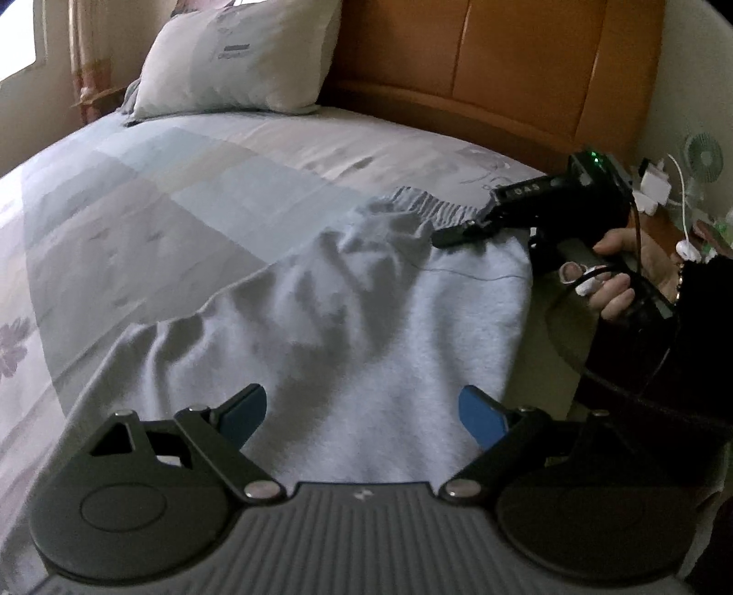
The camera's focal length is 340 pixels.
depth of the wooden headboard @ (504, 60)
476 millimeters

Say how far the pillow @ (238, 60) is from the patchwork bed cover @ (183, 183).
409 millimeters

From the camera, how far is the pale grey garment @ (367, 298)?
275 millimeters

Find the depth of the pillow @ (238, 60).
585 millimeters

What distance separates the wooden headboard @ (504, 60) from the pale grey garment @ (367, 298)?
576 millimeters

the depth at the patchwork bed cover @ (183, 183)?
438 millimeters

which one is more distant the surface at (429, 344) or the surface at (355, 56)
The surface at (355, 56)

Give the 3D distance separating the surface at (290, 296) and the surface at (374, 327).
72 millimeters

